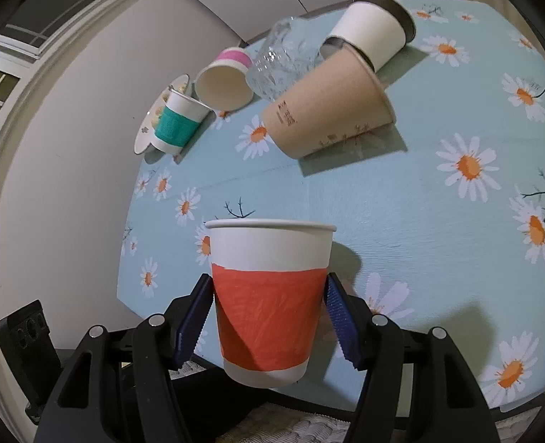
depth of point (214,282)	110 millimeters
depth of the upright orange cup located at (269,300)	93 millimeters
depth of point (96,258)	531 millimeters
depth of point (430,258)	113 millimeters
depth of point (353,133)	142 millimeters
